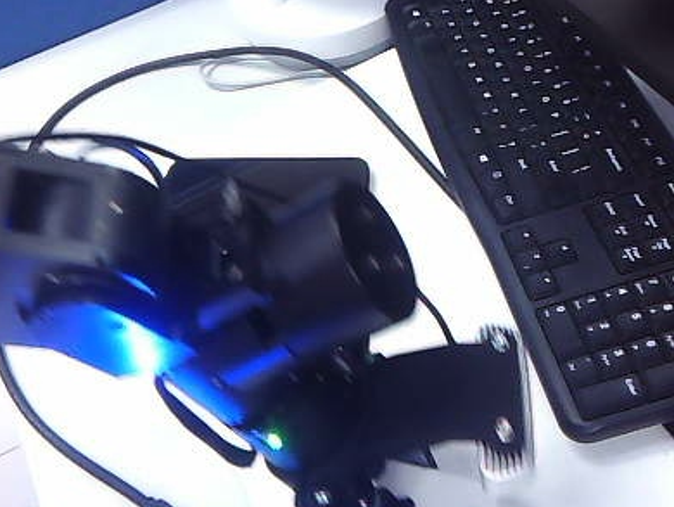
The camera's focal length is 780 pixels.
From the viewpoint of this photo, point (178,263) is 11.2 in away.
The distance from the camera to point (462,16) is 26.8 in.
In this photo, of point (50,414) and point (642,454), the more distant one is point (50,414).
The camera sees point (163,149) at a depth of 26.2 in.
A straight line from point (163,149) to point (50,414) would be 9.1 in long.
The z-distance from the camera to point (215,338) is 11.5 in.
Measured from the camera, point (413,45) is 26.6 in away.
